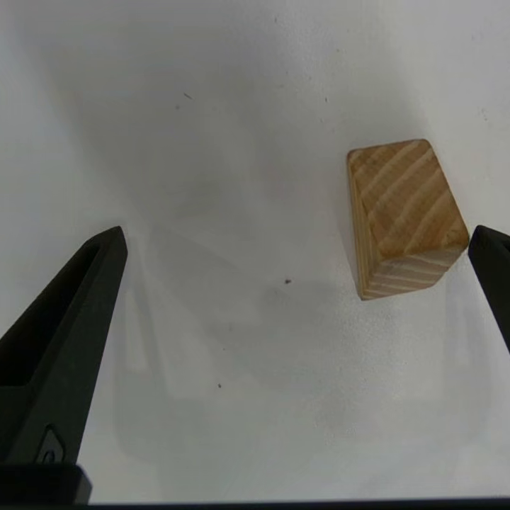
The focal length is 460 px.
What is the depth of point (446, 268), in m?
0.135
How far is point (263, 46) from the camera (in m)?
0.121
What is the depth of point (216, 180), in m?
0.132
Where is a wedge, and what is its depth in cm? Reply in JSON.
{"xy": [404, 216], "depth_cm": 12.4}
